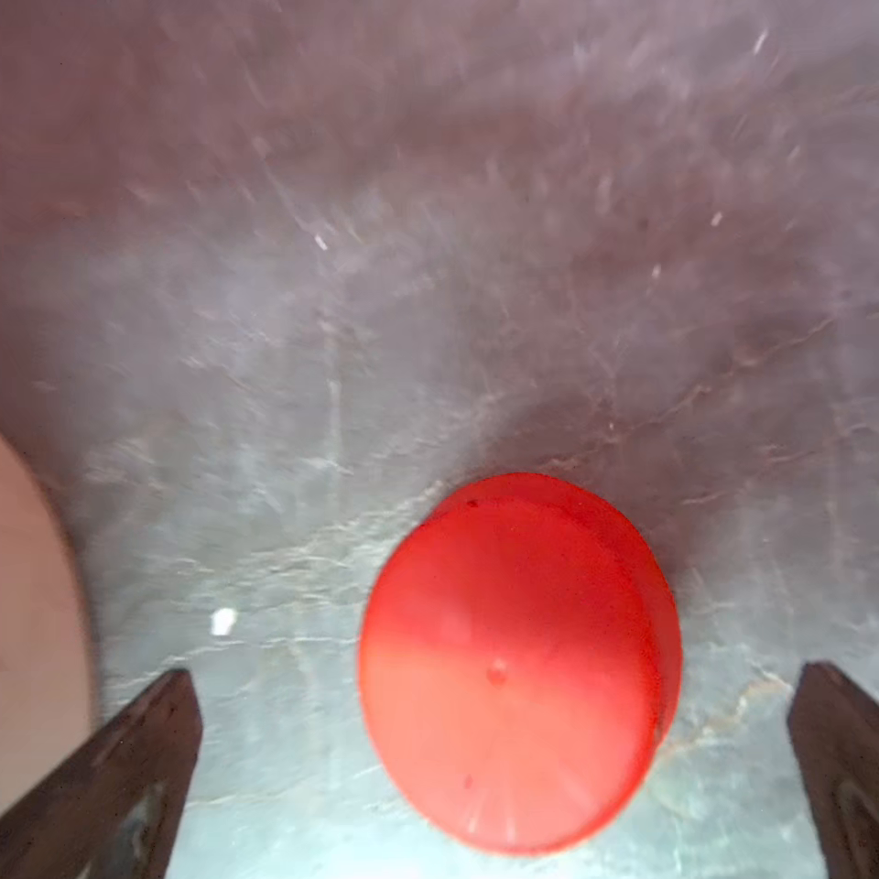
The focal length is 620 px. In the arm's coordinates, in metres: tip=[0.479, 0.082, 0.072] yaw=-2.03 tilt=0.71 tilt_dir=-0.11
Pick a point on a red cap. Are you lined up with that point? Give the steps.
Red cap: pixel (515, 667)
Where the gripper would land if lowered vertically: (533, 662)
Gap right in the picture ≈ -0.004 m
Gap up in the picture ≈ -0.001 m
Picture right, in the arm's axes = (cos(yaw), sin(yaw)) = (cos(-2.03), sin(-2.03)) = (-0.443, -0.896)
Picture up, in the arm's axes = (-sin(yaw), cos(yaw)) = (0.896, -0.443)
Move = gap right · picture right + gap up · picture up = -0.004 · (-0.443, -0.896) + (-0.001) · (0.896, -0.443) = (0.001, 0.004) m
Target = tip + move = (0.479, 0.082) + (0.001, 0.004) = (0.480, 0.086) m
Distance to move = √(0.001² + 0.004²) = 0.004 m
Lined up (within 0.02 m)? 0.004 < 0.02, so yes
